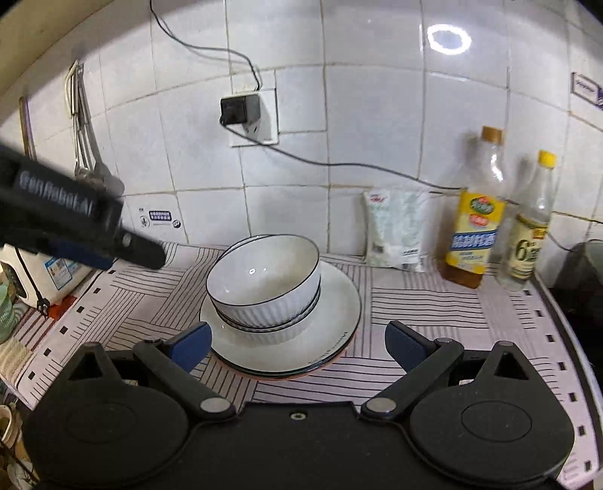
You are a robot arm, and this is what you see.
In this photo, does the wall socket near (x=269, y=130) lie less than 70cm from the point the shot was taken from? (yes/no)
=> yes
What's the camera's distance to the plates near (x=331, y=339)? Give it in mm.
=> 301mm
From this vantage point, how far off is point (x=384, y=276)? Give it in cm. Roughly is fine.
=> 45cm
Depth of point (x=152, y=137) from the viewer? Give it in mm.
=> 453mm
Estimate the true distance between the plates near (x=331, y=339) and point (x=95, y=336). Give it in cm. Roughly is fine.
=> 37cm
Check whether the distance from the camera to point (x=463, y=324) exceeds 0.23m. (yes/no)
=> yes
